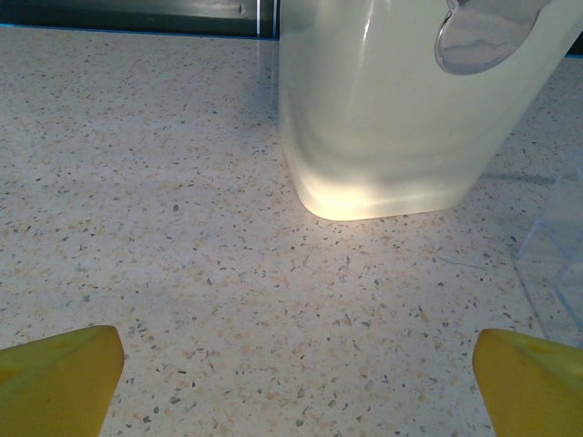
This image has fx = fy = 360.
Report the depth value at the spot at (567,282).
20.2 cm
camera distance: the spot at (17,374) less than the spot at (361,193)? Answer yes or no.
yes
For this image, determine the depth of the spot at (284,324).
17.4 cm
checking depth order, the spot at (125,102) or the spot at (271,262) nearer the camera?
the spot at (271,262)
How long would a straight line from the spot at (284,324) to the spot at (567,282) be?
16.6 cm
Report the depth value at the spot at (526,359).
7.4 cm
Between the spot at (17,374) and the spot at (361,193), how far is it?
16.8 cm
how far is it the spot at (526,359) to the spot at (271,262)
13.7 cm
